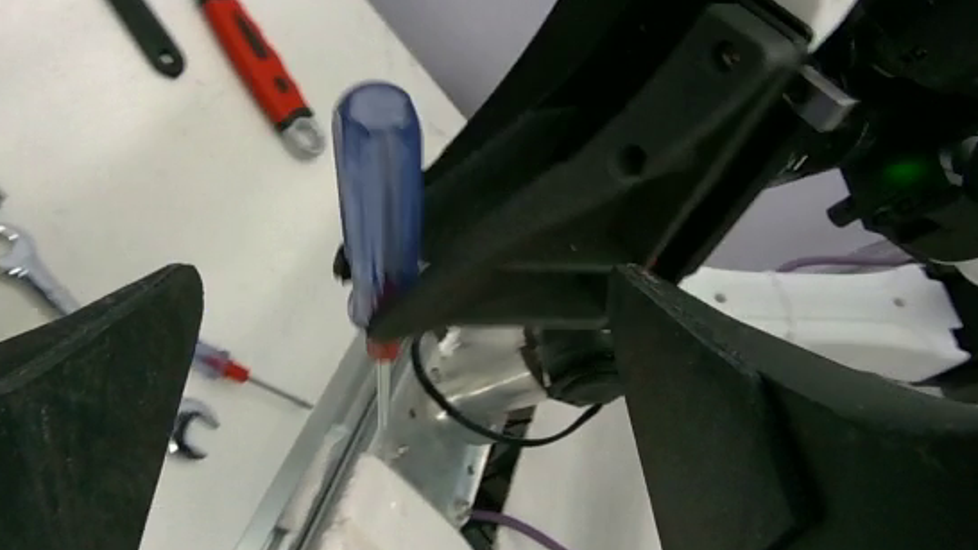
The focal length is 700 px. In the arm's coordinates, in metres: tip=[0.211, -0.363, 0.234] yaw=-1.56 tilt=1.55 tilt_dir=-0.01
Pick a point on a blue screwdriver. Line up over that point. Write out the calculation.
Blue screwdriver: pixel (375, 117)
Where the gripper would land: (16, 493)
Offset right in the image ~ -0.017 m, after correcting for the viewing angle (in raw pixels, the point is right of the landing spot)
Offset up in the image ~ 0.029 m
Image right, in the arm's axes = (cos(yaw), sin(yaw)) = (cos(-1.56), sin(-1.56)) = (0.011, -1.000)
Image up, in the arm's axes = (-sin(yaw), cos(yaw)) = (1.000, 0.011)
Move = offset right * image right + offset up * image up = -0.017 * (0.011, -1.000) + 0.029 * (1.000, 0.011) = (0.029, 0.017) m
New position = tip + move = (0.211, -0.363) + (0.029, 0.017) = (0.240, -0.346) m
Distance to move = sqrt(0.029**2 + 0.017**2) = 0.034 m
Lined up already (within 0.02 m)? 0.034 >= 0.02, so no
